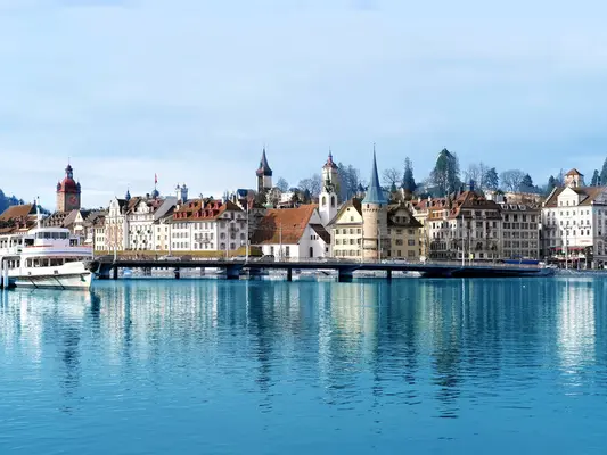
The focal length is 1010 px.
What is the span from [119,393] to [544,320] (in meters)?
39.7

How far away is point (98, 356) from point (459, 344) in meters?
18.6

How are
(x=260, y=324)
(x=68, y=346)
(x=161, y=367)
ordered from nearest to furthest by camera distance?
(x=161, y=367) → (x=68, y=346) → (x=260, y=324)

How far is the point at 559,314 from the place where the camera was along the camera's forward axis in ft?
248

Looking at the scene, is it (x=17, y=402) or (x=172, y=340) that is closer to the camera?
(x=17, y=402)

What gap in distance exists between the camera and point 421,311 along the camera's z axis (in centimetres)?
7855

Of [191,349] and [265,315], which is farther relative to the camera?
[265,315]

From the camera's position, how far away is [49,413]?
3389 cm

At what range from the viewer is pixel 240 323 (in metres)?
65.8

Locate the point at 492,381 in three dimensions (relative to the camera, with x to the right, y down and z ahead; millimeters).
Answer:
(7479, 6105, 40112)

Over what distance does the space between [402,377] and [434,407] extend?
20.9ft

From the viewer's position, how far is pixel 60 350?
5002 cm

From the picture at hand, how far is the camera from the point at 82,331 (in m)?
59.7

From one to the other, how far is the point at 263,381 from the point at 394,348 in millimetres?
12503

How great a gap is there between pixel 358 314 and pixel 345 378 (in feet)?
110

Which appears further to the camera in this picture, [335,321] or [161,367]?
[335,321]

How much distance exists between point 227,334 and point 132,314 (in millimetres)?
17720

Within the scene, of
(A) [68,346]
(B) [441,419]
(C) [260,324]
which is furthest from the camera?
(C) [260,324]

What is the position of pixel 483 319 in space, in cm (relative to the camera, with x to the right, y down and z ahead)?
(1247, 636, 7029)

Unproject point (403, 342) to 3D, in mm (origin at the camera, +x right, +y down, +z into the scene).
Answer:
(5302, 6115, 53647)

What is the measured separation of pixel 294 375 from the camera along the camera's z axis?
41376 millimetres

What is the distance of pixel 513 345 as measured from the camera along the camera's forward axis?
52763 millimetres

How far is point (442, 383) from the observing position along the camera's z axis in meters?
39.5
